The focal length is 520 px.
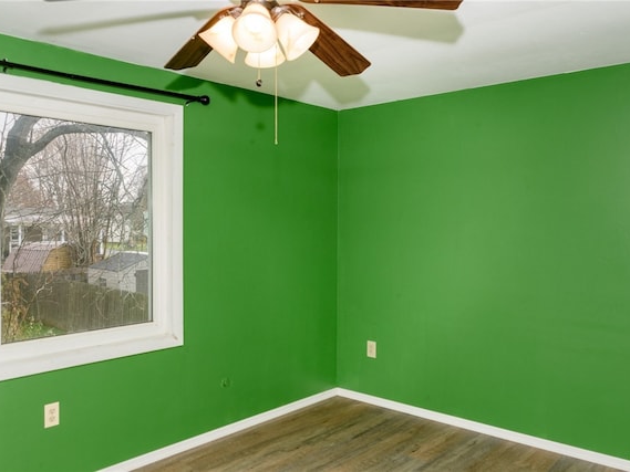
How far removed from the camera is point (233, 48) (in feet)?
6.19

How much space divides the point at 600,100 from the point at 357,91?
1518 millimetres

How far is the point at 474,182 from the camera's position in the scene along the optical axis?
3.47m

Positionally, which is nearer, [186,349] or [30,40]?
[30,40]

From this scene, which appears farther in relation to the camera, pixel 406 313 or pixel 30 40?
pixel 406 313

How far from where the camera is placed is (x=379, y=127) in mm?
3967

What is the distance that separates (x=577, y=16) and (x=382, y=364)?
267cm

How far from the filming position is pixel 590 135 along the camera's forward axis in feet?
9.82

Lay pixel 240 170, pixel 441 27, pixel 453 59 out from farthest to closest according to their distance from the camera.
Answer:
1. pixel 240 170
2. pixel 453 59
3. pixel 441 27

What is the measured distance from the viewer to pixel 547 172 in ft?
10.3

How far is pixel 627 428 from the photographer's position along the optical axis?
2.88m

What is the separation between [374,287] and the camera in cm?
400

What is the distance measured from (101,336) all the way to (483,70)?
2705 millimetres

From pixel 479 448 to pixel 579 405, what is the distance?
0.65m

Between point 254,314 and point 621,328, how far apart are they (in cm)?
227

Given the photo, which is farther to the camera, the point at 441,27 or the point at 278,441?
the point at 278,441

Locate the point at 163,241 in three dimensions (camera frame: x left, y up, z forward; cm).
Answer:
(92, -3, 315)

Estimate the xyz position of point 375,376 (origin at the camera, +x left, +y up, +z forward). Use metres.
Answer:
(-0.47, -1.09, 3.99)

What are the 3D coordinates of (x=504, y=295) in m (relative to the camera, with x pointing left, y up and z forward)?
(-1.23, -0.39, 3.33)

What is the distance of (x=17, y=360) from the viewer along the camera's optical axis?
2.57 m

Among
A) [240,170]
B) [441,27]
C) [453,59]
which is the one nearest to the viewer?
[441,27]

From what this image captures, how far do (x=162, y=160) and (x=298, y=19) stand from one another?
1.68m

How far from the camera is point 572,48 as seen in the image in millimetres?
2639
